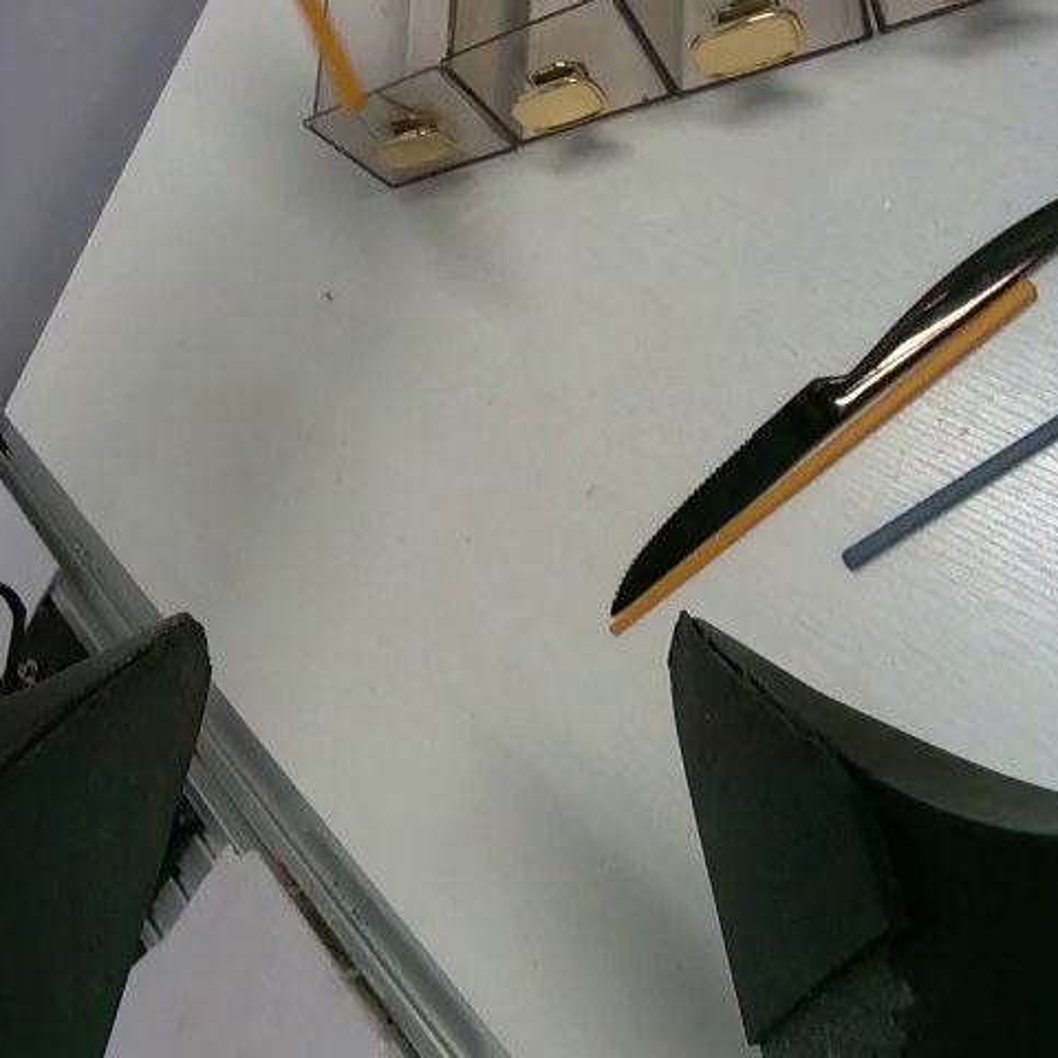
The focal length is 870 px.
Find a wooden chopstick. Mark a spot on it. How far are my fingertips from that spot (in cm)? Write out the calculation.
Where the fingertips would meet: pixel (437, 638), depth: about 14.9 cm
Wooden chopstick: pixel (1019, 296), depth: about 28.3 cm
Ahead = object depth - fingertip depth = 28.3 - 14.9 = 13.4 cm
Right of the fingertips: about 18.7 cm
Down from the fingertips: about -9.8 cm
Distance = sqrt(ahead^2 + right^2 + down^2) = sqrt(13.4^2 + 18.7^2 + (-9.8)^2) = 25.0 cm
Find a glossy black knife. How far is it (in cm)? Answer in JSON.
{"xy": [829, 402], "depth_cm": 31.2}
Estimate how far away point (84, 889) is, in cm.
10.2
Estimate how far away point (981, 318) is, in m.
0.288
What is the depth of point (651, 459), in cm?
35.0
